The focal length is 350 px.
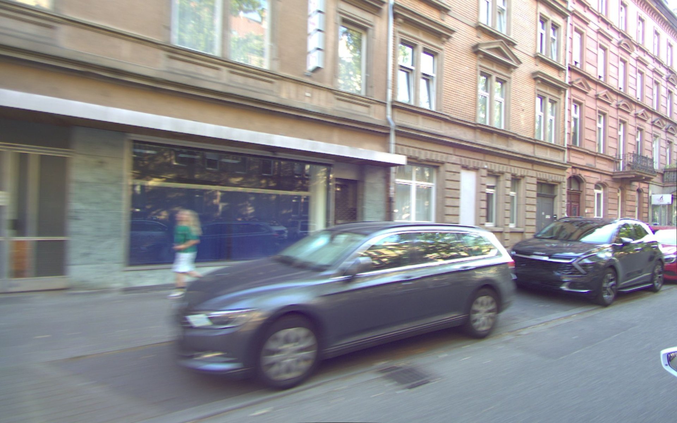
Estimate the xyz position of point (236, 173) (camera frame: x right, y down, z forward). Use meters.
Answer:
(-3.83, -1.42, 12.66)

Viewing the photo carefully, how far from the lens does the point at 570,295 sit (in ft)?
23.1

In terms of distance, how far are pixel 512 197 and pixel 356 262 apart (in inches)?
533

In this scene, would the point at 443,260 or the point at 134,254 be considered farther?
the point at 134,254

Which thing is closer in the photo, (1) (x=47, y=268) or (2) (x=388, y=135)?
(1) (x=47, y=268)

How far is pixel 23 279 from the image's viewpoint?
6358mm

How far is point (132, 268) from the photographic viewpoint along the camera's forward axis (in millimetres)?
6990

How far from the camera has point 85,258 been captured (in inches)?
259

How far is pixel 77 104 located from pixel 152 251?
320 cm

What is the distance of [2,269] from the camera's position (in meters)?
6.22

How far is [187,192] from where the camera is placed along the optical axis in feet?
26.7

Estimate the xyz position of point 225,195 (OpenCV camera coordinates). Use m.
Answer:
(-2.87, -0.44, 8.59)

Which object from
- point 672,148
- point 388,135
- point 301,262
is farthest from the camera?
point 672,148

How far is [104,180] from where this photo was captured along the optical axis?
6726 mm

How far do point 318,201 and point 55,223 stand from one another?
18.6ft

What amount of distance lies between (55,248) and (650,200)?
98.9 ft

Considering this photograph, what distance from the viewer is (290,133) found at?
8952 millimetres

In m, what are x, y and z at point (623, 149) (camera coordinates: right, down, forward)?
(16.98, -3.71, 20.87)

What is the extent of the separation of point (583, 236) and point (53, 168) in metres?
11.7

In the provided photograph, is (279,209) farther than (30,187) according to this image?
Yes

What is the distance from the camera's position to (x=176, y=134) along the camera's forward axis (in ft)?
23.7

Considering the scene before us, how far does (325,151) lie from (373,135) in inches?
96.7

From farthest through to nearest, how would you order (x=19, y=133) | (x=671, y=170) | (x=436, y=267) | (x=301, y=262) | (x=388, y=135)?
(x=671, y=170) > (x=388, y=135) > (x=19, y=133) > (x=436, y=267) > (x=301, y=262)
